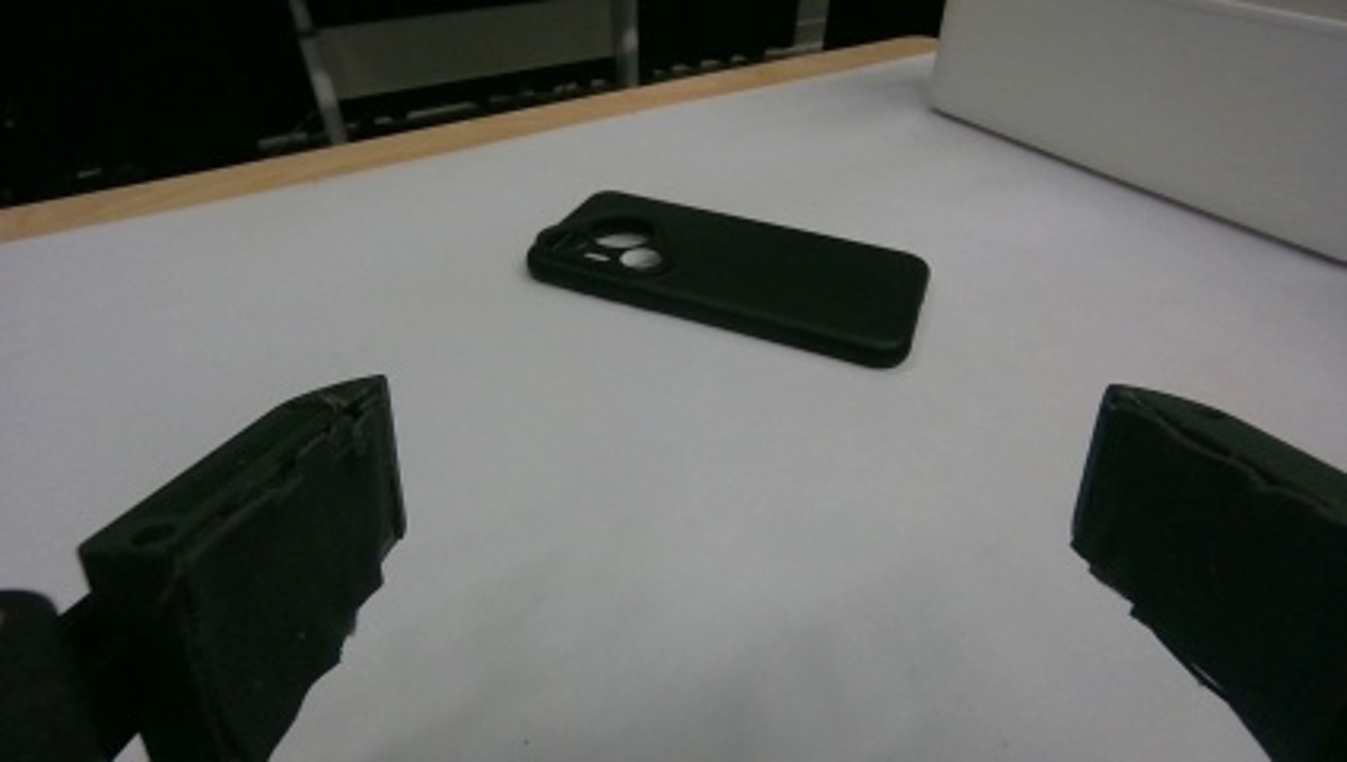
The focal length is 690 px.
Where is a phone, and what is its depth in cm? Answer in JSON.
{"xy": [814, 293], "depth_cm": 27.8}
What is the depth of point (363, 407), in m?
0.082
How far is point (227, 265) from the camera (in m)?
0.303
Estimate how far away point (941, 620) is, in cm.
18.0
